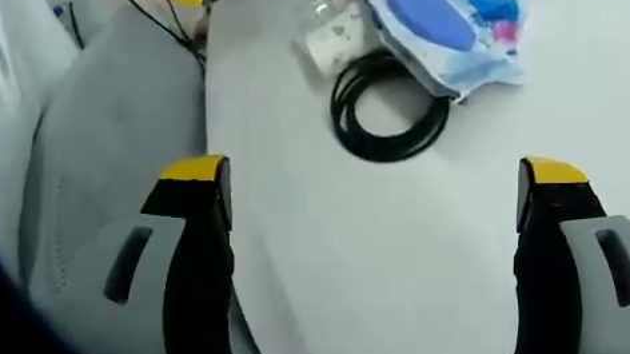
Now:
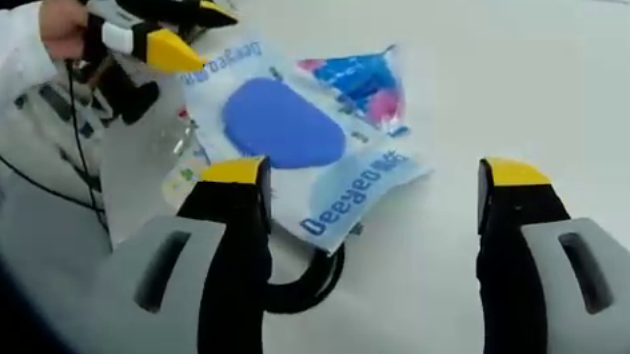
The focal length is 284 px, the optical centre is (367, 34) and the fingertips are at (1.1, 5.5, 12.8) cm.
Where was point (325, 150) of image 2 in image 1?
[460, 41]
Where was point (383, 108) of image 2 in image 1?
[504, 33]
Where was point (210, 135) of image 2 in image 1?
[378, 4]
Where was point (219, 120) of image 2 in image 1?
out of view
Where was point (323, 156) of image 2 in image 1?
[458, 45]
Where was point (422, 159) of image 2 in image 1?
[522, 75]
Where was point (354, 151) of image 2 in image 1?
[479, 50]
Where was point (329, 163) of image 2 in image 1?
[461, 50]
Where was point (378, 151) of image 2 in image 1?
[495, 56]
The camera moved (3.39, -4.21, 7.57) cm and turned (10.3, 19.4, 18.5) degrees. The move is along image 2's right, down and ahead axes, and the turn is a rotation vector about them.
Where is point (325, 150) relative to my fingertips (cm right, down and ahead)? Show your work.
Match in image 1: (460, 41)
Lens distortion: too large to triangulate
Depth by eye ≈ 18.2 cm
Right of the camera ≈ -2.9 cm
Down from the camera ≈ 8.0 cm
From the fingertips = (right, down, depth) - fingertips = (-2.9, 8.0, 18.2) - (1.1, 5.5, 12.8) = (-4.0, 2.5, 5.4) cm
If I closed now, would that point be between the fingertips? no
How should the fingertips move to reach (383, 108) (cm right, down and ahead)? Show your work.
Match in image 1: (504, 33)
Lens distortion: too large to triangulate
Depth by eye ≈ 23.4 cm
Right of the camera ≈ 1.4 cm
Down from the camera ≈ 6.3 cm
From the fingertips = (right, down, depth) - fingertips = (1.4, 6.3, 23.4) - (1.1, 5.5, 12.8) = (0.3, 0.8, 10.6) cm
If I closed now, would that point be between the fingertips? no
